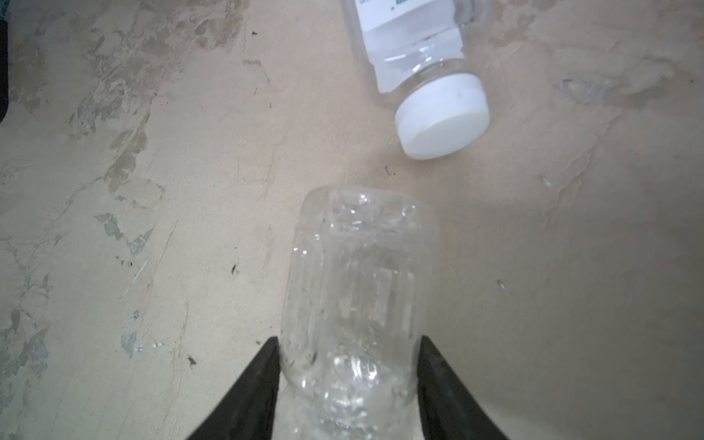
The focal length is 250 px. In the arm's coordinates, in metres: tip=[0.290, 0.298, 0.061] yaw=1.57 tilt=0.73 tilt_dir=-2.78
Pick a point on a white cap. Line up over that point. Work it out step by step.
White cap: pixel (443, 113)
Going straight down, the gripper lands at: (370, 332)
Offset right in the picture ≈ 0.041 m
Offset up in the picture ≈ 0.089 m
Picture right, in the arm's axes = (cos(yaw), sin(yaw)) = (cos(1.57), sin(1.57)) = (0.001, 1.000)
Picture up, in the arm's axes = (-sin(yaw), cos(yaw)) = (-1.000, 0.001)
Move = offset right × picture right + offset up × picture up = 0.041 × (0.001, 1.000) + 0.089 × (-1.000, 0.001) = (-0.089, 0.041) m
New position = tip + move = (0.290, 0.298) + (-0.089, 0.041) = (0.201, 0.339) m
Length of the move = √((-0.089)² + 0.041²) = 0.098 m
Lined up to begin with (within 0.02 m)? 0.098 ≥ 0.02, so no
